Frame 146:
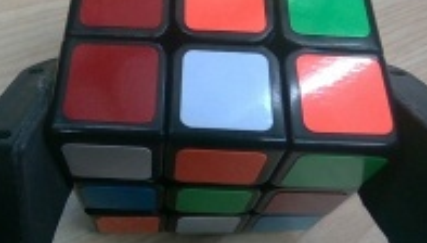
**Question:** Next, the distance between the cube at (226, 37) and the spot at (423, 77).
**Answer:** Around 4.2 inches.

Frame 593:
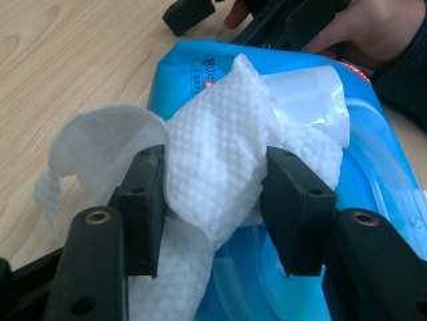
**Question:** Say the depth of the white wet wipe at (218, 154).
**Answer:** Around 3.7 inches.

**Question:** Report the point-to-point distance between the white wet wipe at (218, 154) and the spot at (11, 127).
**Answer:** Around 6.0 inches.

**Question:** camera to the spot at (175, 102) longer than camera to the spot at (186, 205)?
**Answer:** Yes.

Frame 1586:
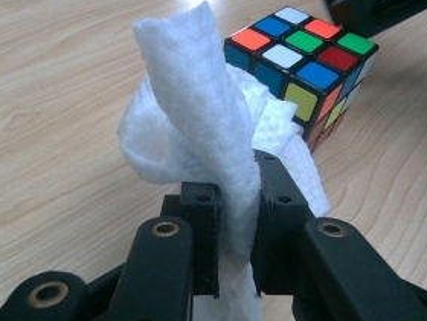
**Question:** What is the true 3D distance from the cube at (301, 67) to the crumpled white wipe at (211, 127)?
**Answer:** Around 3.4 inches.

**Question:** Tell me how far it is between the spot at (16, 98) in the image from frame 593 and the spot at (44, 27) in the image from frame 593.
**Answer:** Around 3.0 inches.

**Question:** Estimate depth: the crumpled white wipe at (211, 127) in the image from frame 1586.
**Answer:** Around 3.0 inches.

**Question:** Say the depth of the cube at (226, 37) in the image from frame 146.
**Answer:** Around 3.1 inches.

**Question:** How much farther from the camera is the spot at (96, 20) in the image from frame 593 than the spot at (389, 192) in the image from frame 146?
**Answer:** 6.1 inches.

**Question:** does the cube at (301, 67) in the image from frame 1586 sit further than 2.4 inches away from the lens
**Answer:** Yes.

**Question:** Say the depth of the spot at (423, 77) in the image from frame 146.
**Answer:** Around 6.3 inches.

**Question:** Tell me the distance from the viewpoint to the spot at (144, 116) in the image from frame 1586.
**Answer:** Around 3.7 inches.

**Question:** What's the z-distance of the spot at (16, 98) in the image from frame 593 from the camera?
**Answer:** Around 7.2 inches.

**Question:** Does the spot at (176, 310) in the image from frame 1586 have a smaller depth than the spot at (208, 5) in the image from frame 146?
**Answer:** Yes.

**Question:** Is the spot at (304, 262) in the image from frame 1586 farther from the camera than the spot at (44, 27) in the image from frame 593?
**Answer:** No.

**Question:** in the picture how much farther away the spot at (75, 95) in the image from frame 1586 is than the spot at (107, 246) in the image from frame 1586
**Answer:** Around 2.4 inches.

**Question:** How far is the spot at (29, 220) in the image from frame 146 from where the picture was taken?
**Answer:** Around 2.8 inches.

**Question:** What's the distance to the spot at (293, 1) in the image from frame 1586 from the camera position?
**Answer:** Around 12.6 inches.

